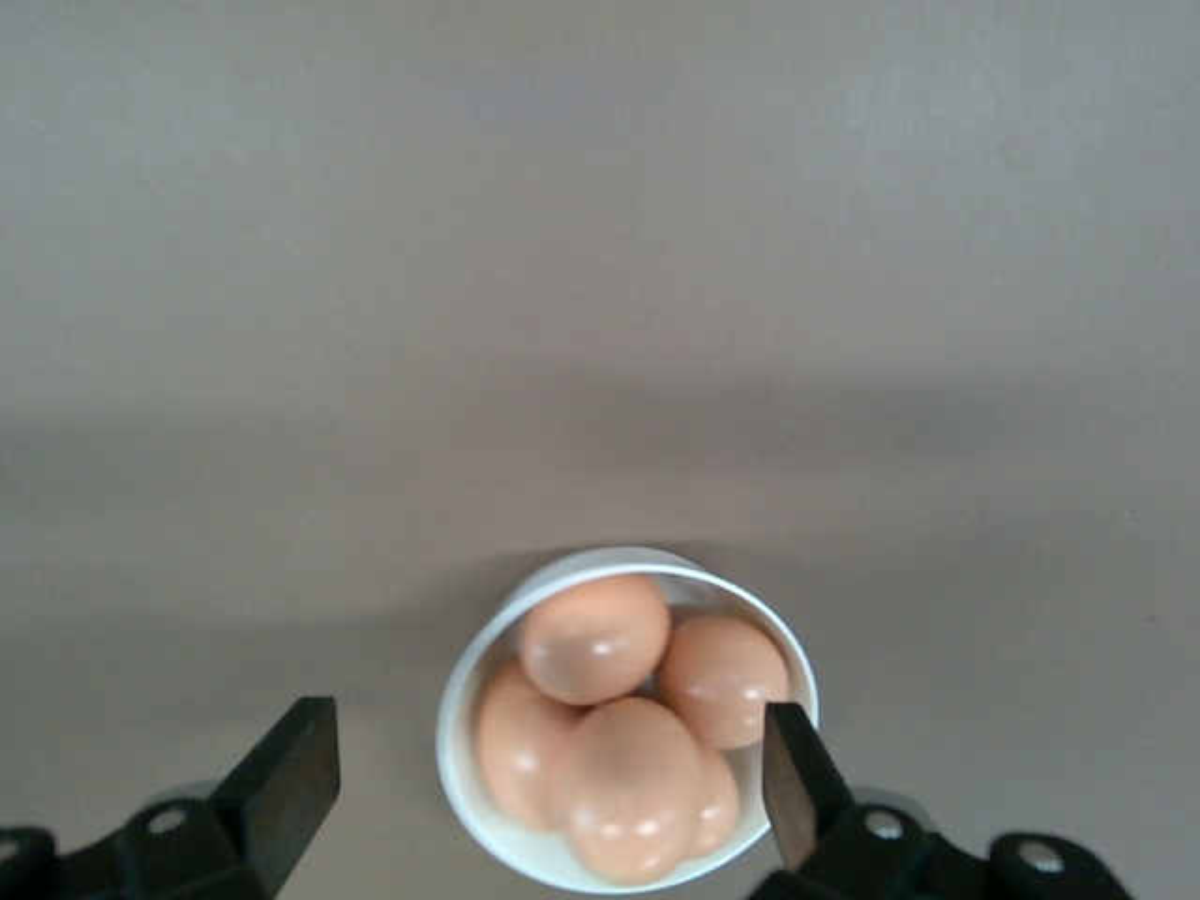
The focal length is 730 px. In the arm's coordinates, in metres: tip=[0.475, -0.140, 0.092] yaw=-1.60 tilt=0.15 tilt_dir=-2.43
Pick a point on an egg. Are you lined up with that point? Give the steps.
Egg: at (593, 642)
Going straight down, the gripper lands at: (548, 624)
Gap right in the picture ≈ 0.012 m
Gap up in the picture ≈ -0.006 m
Picture right, in the arm's axes = (cos(yaw), sin(yaw)) = (cos(-1.60), sin(-1.60)) = (-0.029, -1.000)
Picture up, in the arm's axes = (-sin(yaw), cos(yaw)) = (1.000, -0.029)
Move = gap right * picture right + gap up * picture up = 0.012 * (-0.029, -1.000) + (-0.006) * (1.000, -0.029) = (-0.006, -0.012) m
Goal = tip + move = (0.475, -0.140) + (-0.006, -0.012) = (0.469, -0.152) m
Length of the move = sqrt((-0.006)^2 + (-0.012)^2) = 0.013 m
Lined up (within 0.02 m)? 0.013 < 0.02, so yes
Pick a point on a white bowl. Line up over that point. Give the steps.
White bowl: at (544, 857)
Going straight down, the gripper lands at: (548, 624)
Gap right in the picture ≈ -0.003 m
Gap up in the picture ≈ -0.090 m
Picture right, in the arm's axes = (cos(yaw), sin(yaw)) = (cos(-1.60), sin(-1.60)) = (-0.029, -1.000)
Picture up, in the arm's axes = (-sin(yaw), cos(yaw)) = (1.000, -0.029)
Move = gap right * picture right + gap up * picture up = -0.003 * (-0.029, -1.000) + (-0.090) * (1.000, -0.029) = (-0.090, 0.006) m
Goal = tip + move = (0.475, -0.140) + (-0.090, 0.006) = (0.385, -0.134) m
Length of the move = sqrt((-0.090)^2 + 0.006^2) = 0.090 m
Lined up before the move (within 0.02 m)? 0.090 >= 0.02, so no
